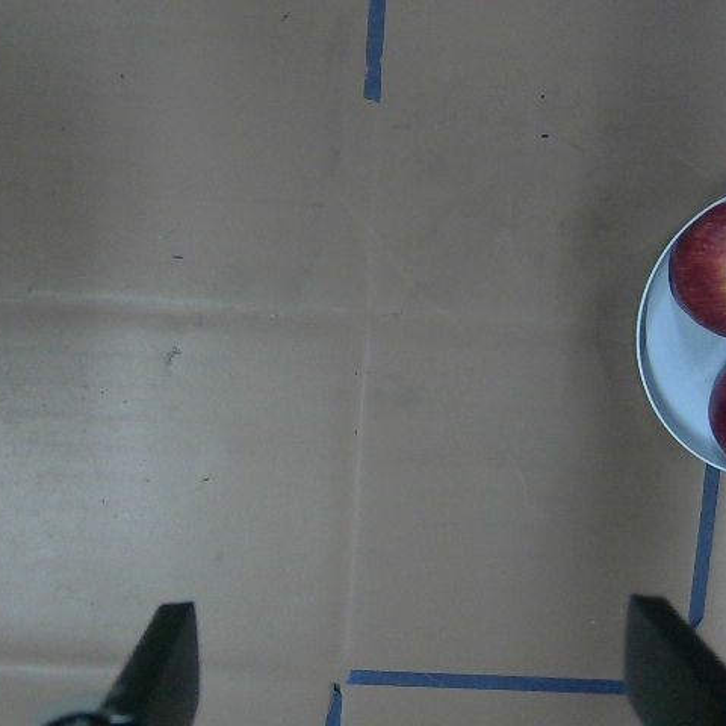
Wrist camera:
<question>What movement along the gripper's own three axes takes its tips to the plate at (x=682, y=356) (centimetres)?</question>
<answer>Right 18.8cm, up 3.5cm, forward 28.2cm</answer>
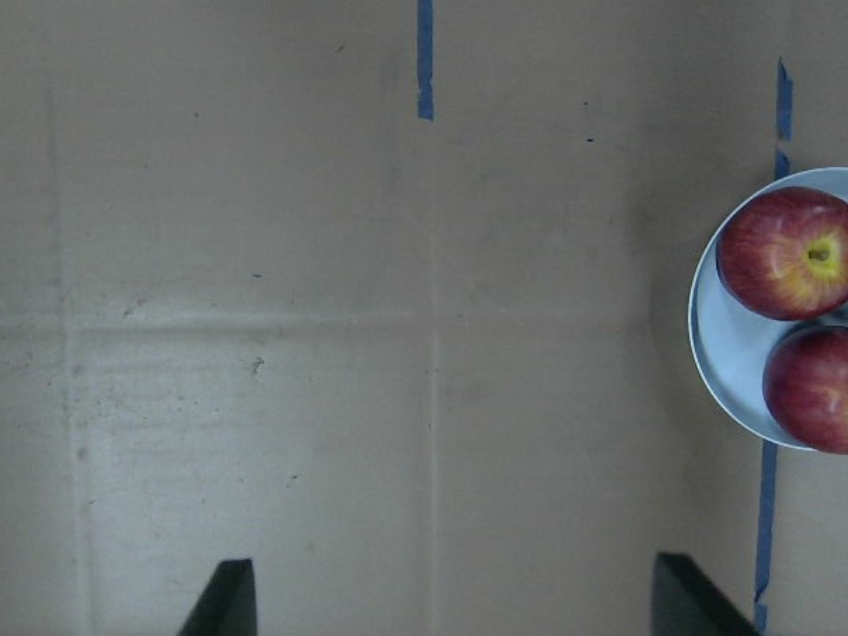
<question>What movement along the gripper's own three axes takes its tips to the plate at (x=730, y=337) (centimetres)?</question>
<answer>Right 20.1cm, up 3.1cm, forward 27.2cm</answer>
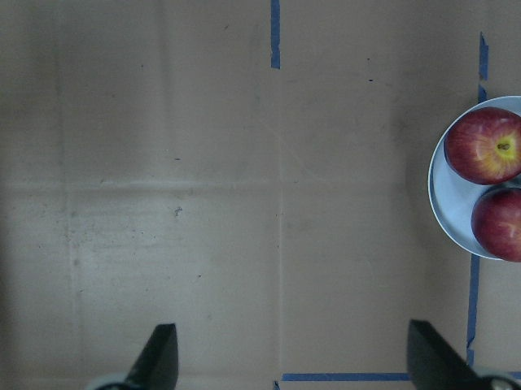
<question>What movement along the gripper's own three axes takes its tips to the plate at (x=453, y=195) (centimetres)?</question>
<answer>Right 20.1cm, up 3.1cm, forward 27.2cm</answer>
